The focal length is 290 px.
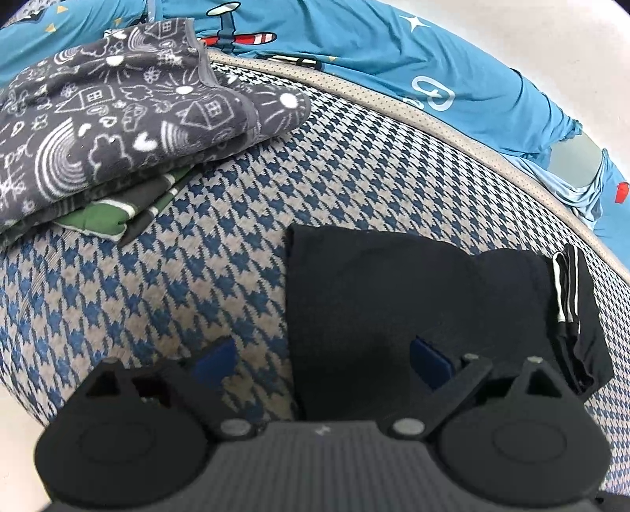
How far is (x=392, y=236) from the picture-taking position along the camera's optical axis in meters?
0.238

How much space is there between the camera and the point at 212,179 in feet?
0.777

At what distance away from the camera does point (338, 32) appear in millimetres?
364

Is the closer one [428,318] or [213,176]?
[428,318]

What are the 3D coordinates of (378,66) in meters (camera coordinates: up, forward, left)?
(0.332, 0.385, -0.091)

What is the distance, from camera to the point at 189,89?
0.208m

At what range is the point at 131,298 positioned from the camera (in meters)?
0.162

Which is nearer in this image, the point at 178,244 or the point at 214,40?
the point at 178,244

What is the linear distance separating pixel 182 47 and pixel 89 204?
0.172m

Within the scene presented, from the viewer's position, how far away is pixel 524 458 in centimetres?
4.3

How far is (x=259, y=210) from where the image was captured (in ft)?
0.783

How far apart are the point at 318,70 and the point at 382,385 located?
46.1 cm

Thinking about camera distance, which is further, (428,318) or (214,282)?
(428,318)

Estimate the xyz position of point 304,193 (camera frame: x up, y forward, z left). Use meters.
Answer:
(0.072, 0.264, 0.016)

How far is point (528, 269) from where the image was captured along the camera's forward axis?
0.254m

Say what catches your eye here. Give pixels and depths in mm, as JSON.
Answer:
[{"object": "grey doodle-print blanket", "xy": [118, 126], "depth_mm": 139}, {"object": "blue sheet", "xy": [394, 51], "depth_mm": 363}, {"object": "green striped cloth", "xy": [114, 217], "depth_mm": 160}, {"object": "checked mattress", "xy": [138, 299], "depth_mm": 162}]

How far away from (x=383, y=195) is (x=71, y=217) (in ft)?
0.943
